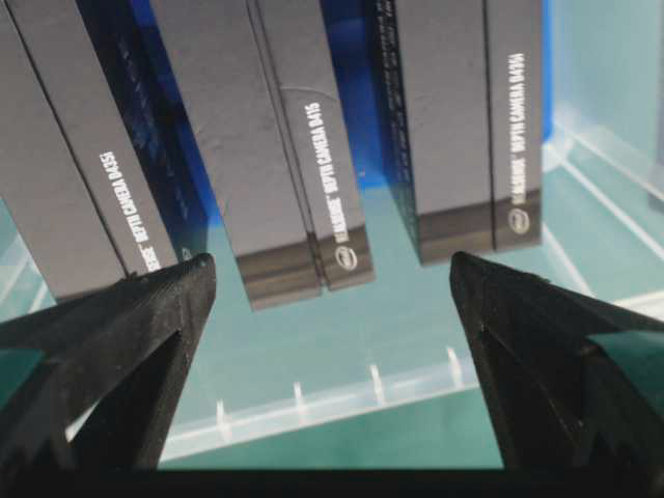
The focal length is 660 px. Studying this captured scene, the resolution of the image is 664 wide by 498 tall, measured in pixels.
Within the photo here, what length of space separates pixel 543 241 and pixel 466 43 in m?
0.110

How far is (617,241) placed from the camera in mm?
287

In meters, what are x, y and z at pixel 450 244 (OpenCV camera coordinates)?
(0.053, 0.000, 0.269)

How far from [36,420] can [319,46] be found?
0.167 m

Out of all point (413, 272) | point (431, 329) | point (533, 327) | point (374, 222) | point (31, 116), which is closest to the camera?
point (533, 327)

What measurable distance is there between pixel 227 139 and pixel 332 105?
4.0 centimetres

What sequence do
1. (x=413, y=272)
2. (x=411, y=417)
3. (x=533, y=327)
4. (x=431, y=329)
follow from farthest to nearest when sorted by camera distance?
(x=411, y=417), (x=413, y=272), (x=431, y=329), (x=533, y=327)

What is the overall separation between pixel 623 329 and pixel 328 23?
0.248 meters

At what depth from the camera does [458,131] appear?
246mm

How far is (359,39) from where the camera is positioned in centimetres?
31.8

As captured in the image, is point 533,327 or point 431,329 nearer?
point 533,327

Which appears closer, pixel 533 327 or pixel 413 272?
pixel 533 327

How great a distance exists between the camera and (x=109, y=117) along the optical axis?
9.10 inches

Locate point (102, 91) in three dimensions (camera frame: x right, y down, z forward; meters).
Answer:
(-0.075, -0.052, 0.226)

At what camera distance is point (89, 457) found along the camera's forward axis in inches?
4.91

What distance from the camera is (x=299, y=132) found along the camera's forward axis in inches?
9.42

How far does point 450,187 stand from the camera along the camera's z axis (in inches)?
10.10

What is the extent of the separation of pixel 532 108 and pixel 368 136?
11.0 centimetres

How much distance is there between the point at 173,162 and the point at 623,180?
0.204m

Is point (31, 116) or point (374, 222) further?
point (374, 222)

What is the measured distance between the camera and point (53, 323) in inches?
4.40

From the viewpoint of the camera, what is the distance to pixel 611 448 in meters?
0.086

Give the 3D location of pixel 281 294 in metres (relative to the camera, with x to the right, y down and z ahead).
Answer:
(-0.016, 0.020, 0.273)
